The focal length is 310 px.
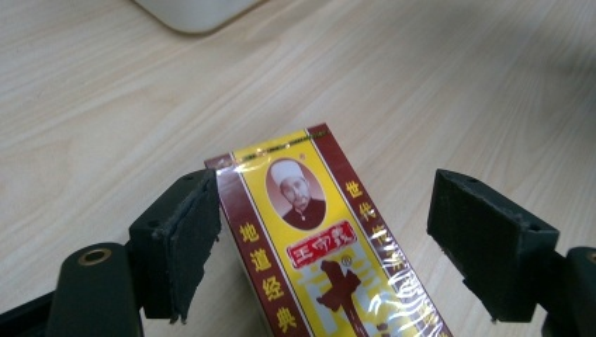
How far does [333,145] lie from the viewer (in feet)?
0.461

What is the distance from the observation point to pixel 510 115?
20.6 centimetres

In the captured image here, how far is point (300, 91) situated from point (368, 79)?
0.049 m

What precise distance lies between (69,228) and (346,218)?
11.7 cm

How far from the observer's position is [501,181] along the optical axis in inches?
7.05

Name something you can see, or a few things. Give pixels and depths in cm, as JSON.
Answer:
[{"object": "half-cropped box", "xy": [316, 246], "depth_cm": 11.8}]

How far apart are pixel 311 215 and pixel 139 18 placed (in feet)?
0.545

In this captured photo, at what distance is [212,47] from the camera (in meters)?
0.188

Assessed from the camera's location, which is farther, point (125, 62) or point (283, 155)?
point (125, 62)

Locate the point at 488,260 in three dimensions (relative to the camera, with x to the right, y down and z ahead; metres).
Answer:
(0.046, 0.022, 0.074)

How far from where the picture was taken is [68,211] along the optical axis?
0.131m

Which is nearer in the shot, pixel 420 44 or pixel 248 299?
pixel 248 299

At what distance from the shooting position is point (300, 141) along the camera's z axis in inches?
5.45

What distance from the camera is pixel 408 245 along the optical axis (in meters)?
0.151

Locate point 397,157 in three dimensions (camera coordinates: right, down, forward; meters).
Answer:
(0.057, -0.006, 0.174)

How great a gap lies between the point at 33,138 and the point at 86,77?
41mm

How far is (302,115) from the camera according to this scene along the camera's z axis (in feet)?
0.579
